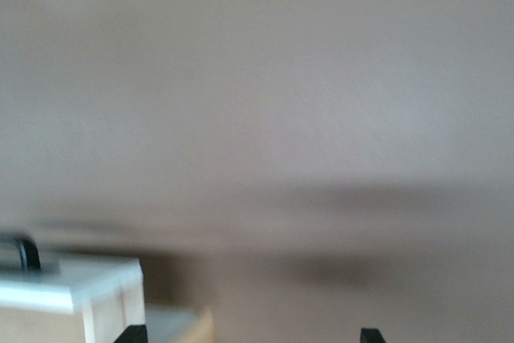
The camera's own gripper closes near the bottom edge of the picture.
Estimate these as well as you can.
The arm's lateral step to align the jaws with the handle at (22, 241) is 0.23 m left.
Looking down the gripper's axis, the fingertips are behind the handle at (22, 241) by 0.18 m.
